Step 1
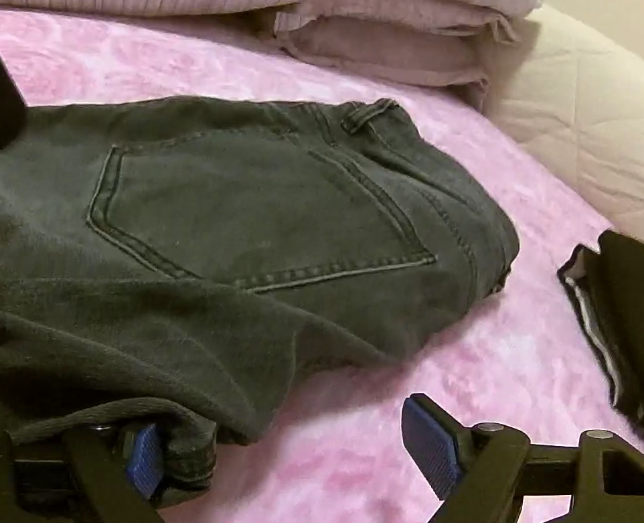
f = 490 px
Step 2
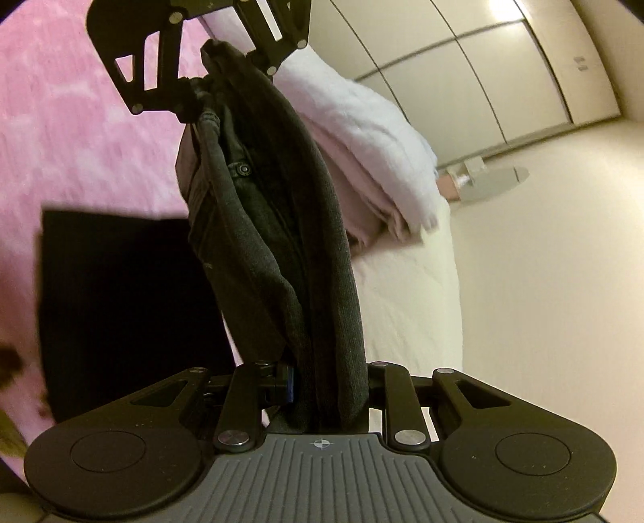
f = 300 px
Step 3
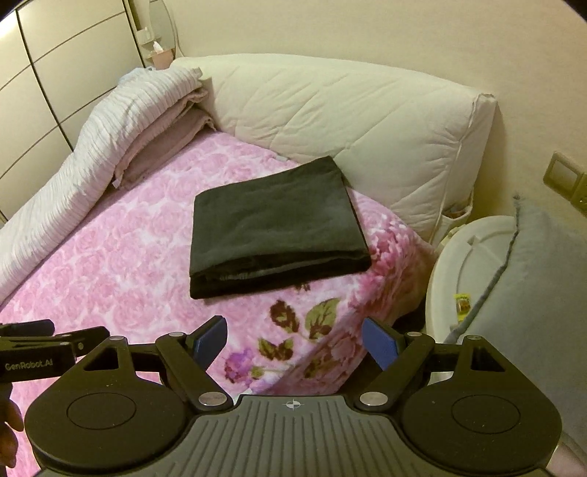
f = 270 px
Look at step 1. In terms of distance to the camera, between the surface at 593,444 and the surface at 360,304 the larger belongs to the surface at 360,304.
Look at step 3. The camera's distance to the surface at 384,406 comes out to 2.1 in.
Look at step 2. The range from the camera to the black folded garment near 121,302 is 12.5 in.
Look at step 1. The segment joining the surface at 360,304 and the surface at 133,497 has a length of 5.4 in.
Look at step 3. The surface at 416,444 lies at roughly 1.5 in from the camera.
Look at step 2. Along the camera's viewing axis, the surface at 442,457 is 1.8 in out.
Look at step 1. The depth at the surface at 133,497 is 2.6 in.
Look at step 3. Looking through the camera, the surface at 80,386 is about 1.9 in away.
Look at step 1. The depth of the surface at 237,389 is 5.2 in.
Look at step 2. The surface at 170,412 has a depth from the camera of 2.4 in.
